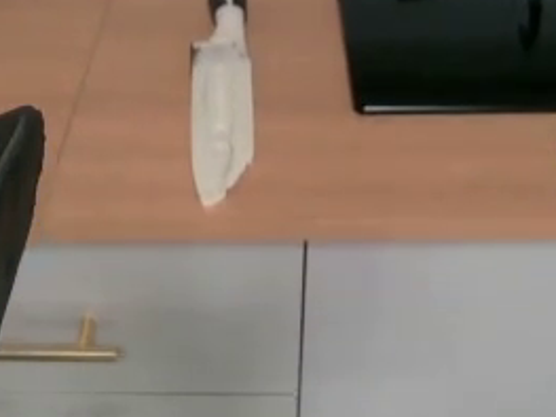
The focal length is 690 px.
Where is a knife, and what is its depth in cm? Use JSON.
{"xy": [220, 60], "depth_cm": 49.5}
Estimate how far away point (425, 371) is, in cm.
59.3
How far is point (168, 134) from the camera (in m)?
0.461
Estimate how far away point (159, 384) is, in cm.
60.3
